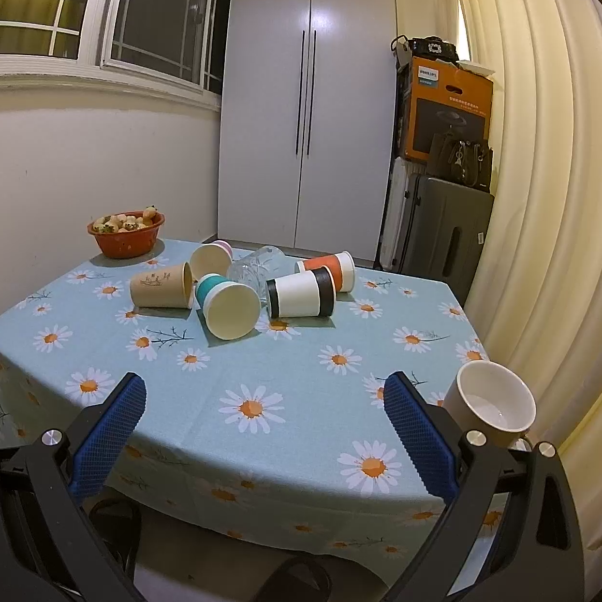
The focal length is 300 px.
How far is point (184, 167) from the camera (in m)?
1.395
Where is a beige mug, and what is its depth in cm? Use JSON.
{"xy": [487, 397], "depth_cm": 23.3}
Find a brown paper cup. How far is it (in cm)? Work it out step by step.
Location: (165, 286)
Edge pixels: (161, 268), (161, 307)
Span in the image = 307 - 268 = 39 px
Physical span ≈ 5.7 cm
Distance = focal length * physical span / span in the image = 300 * 5.7 / 39 = 43.8 cm
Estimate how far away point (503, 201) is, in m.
0.864
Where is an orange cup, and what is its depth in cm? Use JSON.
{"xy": [339, 264], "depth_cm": 47.9}
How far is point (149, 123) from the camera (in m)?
1.029
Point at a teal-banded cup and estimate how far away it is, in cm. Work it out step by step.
Location: (229, 306)
Edge pixels: (214, 334), (235, 282)
Span in the image = sqrt((235 - 214)^2 + (334 - 282)^2) = 56 px
Physical span ≈ 7.2 cm
Distance = focal length * physical span / span in the image = 300 * 7.2 / 56 = 38.6 cm
